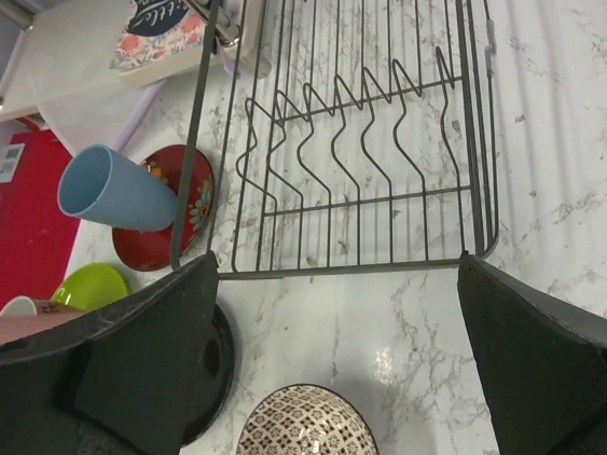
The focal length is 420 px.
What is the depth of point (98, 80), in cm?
55.8
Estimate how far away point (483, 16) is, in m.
0.424
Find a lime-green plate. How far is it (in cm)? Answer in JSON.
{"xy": [96, 286], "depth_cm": 51.4}
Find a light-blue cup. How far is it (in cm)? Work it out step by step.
Pixel: (114, 187)
Opposite edges: (111, 224), (127, 159)
Size in pixels = sqrt((127 - 111)^2 + (224 - 159)^2) = 67 px
True size ≈ 7.1 cm
Distance from the camera = focal length * true size / size in pixels = 420 * 7.1 / 67 = 44.5 cm
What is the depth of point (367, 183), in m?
0.416
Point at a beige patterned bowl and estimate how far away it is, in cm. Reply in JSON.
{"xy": [304, 424], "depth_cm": 32.0}
